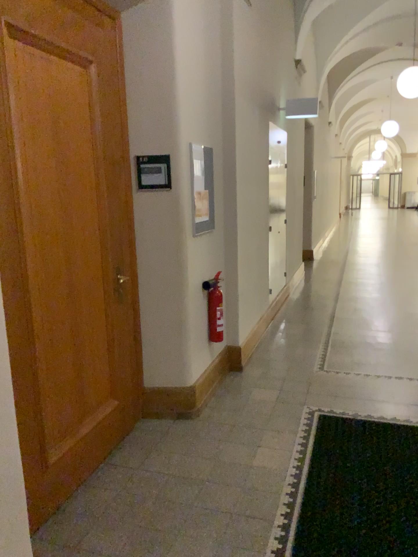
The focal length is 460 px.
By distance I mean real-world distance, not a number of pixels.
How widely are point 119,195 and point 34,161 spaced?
793 mm

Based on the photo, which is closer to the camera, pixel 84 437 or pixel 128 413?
pixel 84 437

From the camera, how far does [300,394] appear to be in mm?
3404

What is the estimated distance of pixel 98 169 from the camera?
2.55m

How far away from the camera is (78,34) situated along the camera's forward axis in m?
2.33

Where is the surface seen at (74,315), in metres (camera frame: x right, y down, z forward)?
(-0.68, 0.22, 2.35)

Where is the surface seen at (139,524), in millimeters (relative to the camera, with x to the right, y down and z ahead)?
(-314, 1152, 2105)

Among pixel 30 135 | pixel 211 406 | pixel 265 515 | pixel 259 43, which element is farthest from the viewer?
pixel 259 43

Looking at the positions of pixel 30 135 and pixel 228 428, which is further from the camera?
pixel 228 428

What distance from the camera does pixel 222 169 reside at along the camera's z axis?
3.64 meters

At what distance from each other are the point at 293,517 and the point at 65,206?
1.82 metres

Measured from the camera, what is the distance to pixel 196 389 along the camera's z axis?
318cm

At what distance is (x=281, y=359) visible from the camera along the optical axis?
4133mm

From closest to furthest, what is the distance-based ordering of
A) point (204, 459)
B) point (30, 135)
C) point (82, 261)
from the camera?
point (30, 135), point (82, 261), point (204, 459)

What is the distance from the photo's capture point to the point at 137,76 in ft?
8.97

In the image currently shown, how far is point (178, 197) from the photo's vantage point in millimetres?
2889

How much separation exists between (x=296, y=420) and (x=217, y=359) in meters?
0.80

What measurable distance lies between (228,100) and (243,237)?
1.12 metres

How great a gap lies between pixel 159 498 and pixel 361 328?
10.6 ft

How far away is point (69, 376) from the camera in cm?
233

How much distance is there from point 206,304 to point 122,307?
0.76 meters

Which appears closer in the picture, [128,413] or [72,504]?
[72,504]

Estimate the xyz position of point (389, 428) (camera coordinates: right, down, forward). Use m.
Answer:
(1.12, 0.97, 2.85)
